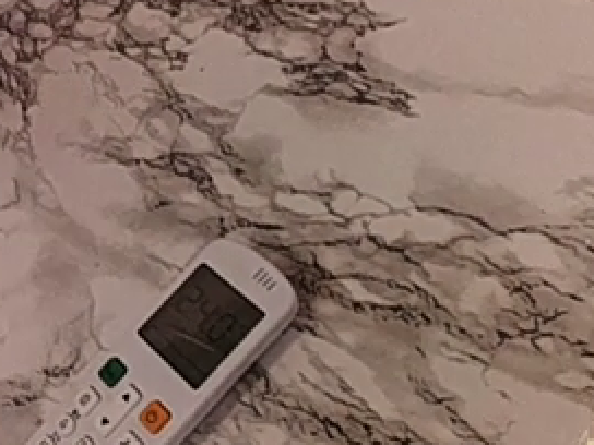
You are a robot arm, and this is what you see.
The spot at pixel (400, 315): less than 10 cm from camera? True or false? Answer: False
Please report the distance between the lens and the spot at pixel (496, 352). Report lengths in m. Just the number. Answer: 0.252
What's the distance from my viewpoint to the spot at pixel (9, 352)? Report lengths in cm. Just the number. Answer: 31.0
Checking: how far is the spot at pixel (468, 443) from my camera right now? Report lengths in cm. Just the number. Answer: 23.9
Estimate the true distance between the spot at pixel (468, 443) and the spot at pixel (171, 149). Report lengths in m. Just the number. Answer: 0.187
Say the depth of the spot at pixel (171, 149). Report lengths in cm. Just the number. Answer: 34.1
